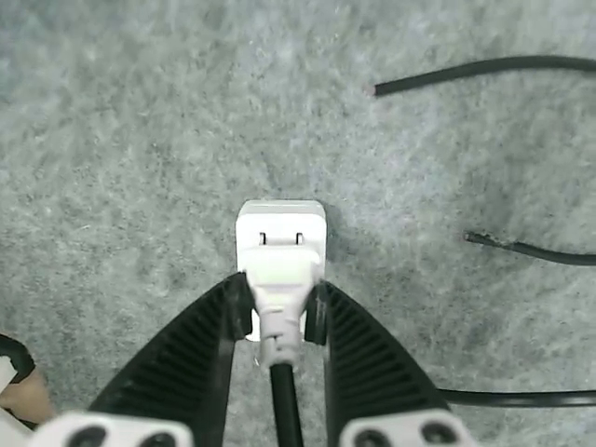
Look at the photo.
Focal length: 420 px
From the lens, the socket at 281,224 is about 5.3in away.
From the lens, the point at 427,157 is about 5.9in away.
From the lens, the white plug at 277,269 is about 5.1in away.
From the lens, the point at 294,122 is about 5.7in away.
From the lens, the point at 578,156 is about 5.9in away.
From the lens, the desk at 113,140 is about 5.8in away.
